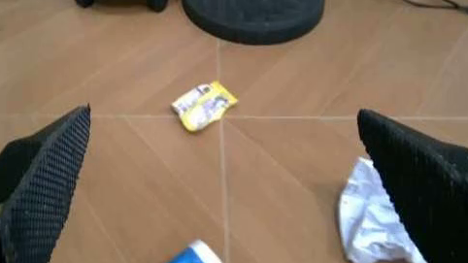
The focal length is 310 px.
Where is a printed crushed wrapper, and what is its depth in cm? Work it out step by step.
Pixel: (205, 104)
Edges: (181, 119), (227, 90)
Size in the image = sqrt((227 - 181)^2 + (119 - 90)^2) = 54 px
Physical size ≈ 11.7 cm
Distance from the camera = focal length * physical size / size in the image = 310 * 11.7 / 54 = 67.2 cm
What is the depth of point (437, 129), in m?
0.629
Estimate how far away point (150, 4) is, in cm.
92.6
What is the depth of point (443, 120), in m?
0.642
